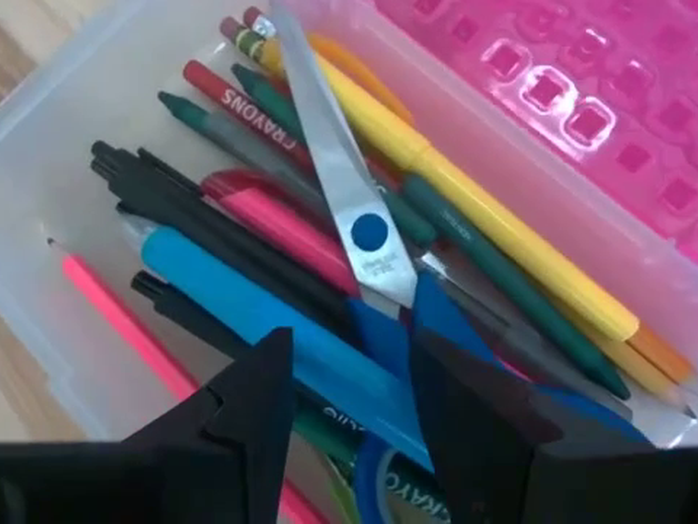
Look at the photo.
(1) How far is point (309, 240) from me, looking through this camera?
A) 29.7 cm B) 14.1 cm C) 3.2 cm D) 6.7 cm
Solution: B
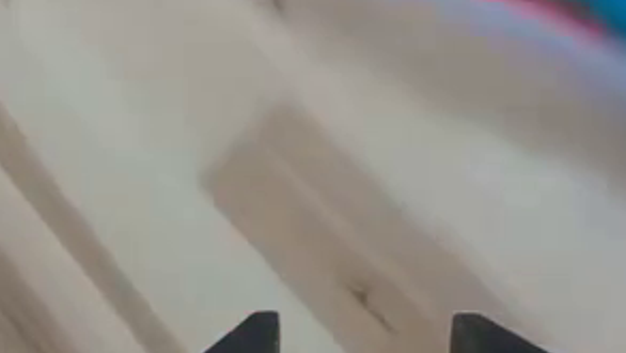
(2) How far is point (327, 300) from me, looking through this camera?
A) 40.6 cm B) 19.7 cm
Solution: B
